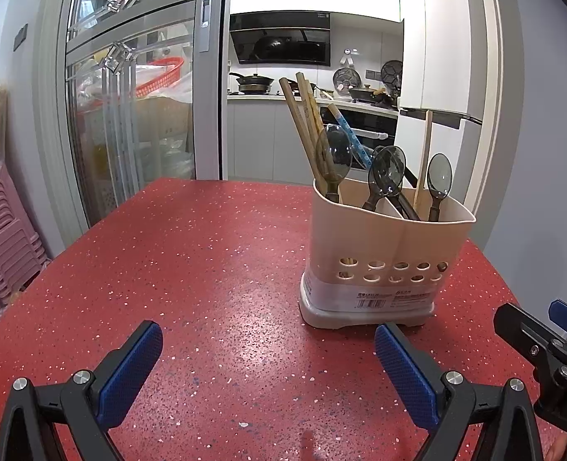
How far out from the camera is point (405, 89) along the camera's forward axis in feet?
3.239

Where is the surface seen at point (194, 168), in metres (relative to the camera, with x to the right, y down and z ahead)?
(-0.242, -0.175, 0.662)

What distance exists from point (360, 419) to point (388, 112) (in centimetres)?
184.5

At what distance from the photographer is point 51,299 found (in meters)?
0.229

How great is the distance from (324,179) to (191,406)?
227 mm

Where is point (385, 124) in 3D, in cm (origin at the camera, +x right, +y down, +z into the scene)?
(74.4, -77.2, 165.1)

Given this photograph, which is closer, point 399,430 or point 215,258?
point 399,430

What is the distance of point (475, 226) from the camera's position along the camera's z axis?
473 millimetres

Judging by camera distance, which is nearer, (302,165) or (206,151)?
(206,151)

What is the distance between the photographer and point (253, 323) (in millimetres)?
248

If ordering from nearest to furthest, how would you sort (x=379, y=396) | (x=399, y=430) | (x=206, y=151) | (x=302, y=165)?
(x=399, y=430) → (x=379, y=396) → (x=206, y=151) → (x=302, y=165)

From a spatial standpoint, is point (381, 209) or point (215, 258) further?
point (215, 258)

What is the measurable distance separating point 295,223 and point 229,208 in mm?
133

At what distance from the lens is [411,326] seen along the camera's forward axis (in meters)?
0.244

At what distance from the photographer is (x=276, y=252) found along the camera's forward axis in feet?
1.186

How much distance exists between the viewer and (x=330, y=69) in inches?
76.77

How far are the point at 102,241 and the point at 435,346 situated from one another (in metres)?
0.506

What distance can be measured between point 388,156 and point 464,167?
44.6 centimetres

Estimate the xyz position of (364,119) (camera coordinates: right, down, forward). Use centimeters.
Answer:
(59.2, -80.5, 167.1)

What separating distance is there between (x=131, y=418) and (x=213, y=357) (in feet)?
0.321

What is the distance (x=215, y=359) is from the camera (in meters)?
0.207

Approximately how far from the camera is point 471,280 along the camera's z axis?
12.88 inches

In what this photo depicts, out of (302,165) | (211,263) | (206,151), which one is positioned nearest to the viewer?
(211,263)
